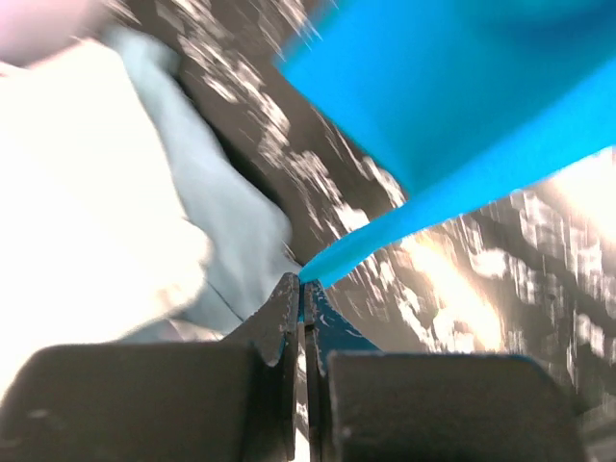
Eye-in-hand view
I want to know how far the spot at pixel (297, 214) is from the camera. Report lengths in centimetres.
43.1 cm
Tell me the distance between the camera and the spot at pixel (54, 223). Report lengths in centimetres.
34.3 cm
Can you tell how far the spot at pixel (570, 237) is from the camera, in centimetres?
34.0 cm
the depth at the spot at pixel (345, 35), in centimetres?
36.7 cm
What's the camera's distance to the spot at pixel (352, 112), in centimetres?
38.0 cm
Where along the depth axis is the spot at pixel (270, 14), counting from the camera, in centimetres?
40.4 cm
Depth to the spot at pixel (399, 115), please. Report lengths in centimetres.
35.1 cm
